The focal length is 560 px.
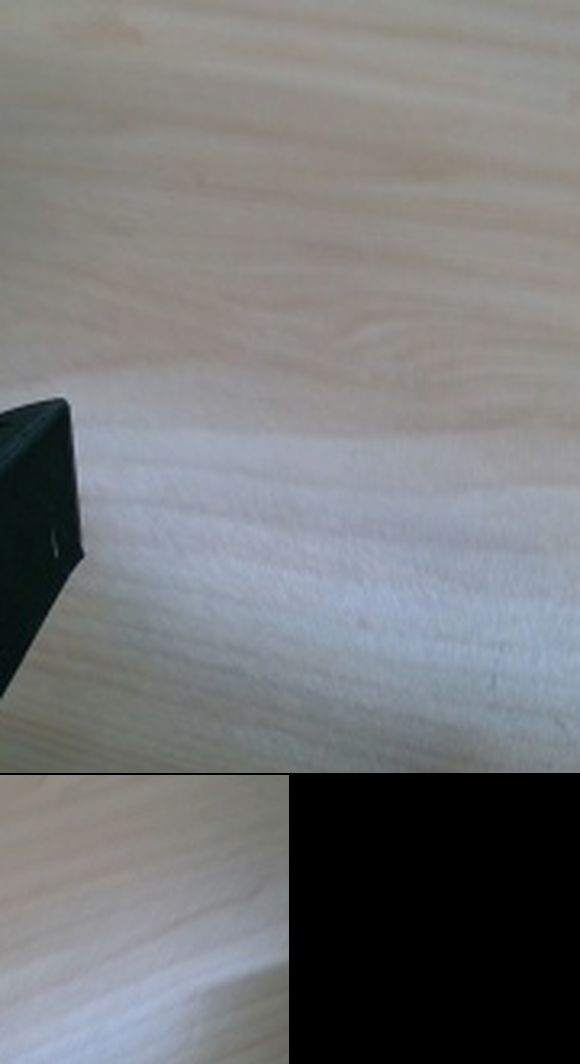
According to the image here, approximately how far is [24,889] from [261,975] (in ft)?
0.29

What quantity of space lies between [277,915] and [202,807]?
63mm

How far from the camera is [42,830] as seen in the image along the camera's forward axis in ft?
0.73

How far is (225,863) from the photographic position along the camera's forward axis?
230mm

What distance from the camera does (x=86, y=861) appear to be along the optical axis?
0.22 metres

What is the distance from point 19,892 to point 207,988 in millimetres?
74

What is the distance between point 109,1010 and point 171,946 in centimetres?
3.6

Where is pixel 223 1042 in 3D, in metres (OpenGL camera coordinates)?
(0.024, -0.039, -0.176)

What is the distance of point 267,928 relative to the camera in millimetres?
211

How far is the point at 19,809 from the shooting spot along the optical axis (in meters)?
0.23

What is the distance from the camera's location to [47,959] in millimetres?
183

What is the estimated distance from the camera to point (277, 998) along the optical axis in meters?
0.19

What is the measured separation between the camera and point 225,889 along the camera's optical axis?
0.22 meters

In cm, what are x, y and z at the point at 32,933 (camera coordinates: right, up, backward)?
(-3.9, -0.5, -18.9)

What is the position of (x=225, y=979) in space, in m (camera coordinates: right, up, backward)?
(0.027, -0.021, -0.192)

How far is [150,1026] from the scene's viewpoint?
175 mm

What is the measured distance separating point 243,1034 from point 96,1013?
47 millimetres
